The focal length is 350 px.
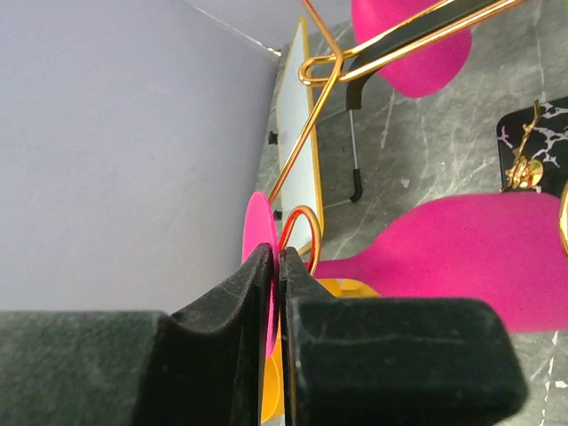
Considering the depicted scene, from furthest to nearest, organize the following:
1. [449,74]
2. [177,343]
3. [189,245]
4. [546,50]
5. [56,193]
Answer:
[189,245], [56,193], [546,50], [449,74], [177,343]

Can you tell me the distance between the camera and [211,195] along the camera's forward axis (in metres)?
0.676

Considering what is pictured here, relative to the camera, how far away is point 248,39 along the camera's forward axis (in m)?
0.699

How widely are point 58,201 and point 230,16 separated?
0.434 meters

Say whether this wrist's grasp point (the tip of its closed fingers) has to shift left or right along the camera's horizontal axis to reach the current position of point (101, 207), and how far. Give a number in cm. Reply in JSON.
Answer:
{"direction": "left", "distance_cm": 29.6}

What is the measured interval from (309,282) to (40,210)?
539 millimetres

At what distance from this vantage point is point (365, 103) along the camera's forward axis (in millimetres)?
526

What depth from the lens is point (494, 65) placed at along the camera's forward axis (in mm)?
398

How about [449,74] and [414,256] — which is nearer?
[414,256]

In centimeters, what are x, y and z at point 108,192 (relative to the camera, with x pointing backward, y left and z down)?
(-55.4, 29.0, -2.9)

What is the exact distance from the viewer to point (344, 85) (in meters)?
0.564

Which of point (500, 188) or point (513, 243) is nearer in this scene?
point (513, 243)

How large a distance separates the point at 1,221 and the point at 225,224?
1.160 ft

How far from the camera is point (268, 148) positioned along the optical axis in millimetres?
683

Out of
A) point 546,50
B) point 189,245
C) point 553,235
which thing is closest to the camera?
point 553,235

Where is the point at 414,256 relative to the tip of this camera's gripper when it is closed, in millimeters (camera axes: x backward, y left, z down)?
(-13, -61, 4)

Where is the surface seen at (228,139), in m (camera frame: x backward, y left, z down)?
(-0.689, 0.123, -0.140)

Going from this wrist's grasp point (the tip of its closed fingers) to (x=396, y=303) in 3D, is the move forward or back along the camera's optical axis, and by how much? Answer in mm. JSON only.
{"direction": "back", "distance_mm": 115}

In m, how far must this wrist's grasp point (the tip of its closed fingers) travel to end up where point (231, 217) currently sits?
0.575

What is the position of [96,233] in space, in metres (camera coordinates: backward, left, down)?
(-0.548, 0.307, 0.037)

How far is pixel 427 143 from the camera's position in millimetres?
444

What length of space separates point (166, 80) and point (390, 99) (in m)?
0.375

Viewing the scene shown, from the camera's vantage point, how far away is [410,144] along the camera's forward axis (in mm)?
461

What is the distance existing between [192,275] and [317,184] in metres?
0.390

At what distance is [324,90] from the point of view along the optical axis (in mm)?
187

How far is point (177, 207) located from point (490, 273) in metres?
0.564

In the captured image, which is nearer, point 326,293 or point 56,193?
point 326,293
